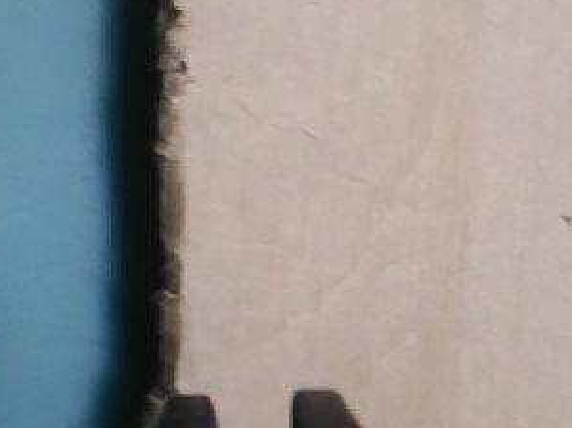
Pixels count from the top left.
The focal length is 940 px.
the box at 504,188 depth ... 10.1 inches
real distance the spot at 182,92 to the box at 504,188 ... 4.1 inches
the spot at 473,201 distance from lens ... 9.8 inches
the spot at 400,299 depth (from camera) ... 9.1 inches
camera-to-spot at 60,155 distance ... 7.1 inches
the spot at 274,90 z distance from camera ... 8.2 inches
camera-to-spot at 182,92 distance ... 7.6 inches
